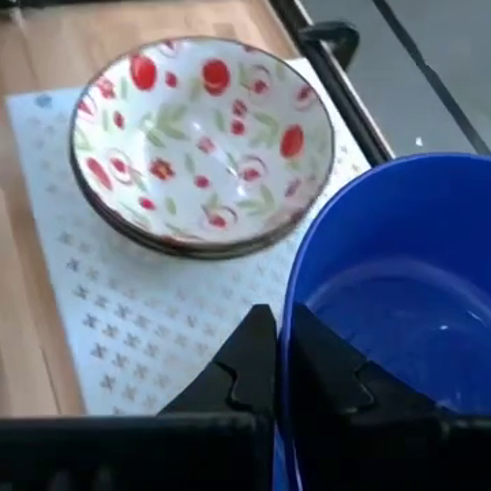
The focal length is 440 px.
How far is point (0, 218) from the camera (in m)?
0.38
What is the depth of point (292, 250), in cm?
26.9
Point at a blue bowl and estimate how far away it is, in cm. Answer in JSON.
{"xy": [478, 278], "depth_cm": 14.7}
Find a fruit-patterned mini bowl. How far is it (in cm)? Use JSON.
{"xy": [201, 134], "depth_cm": 25.4}
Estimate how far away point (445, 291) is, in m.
0.15
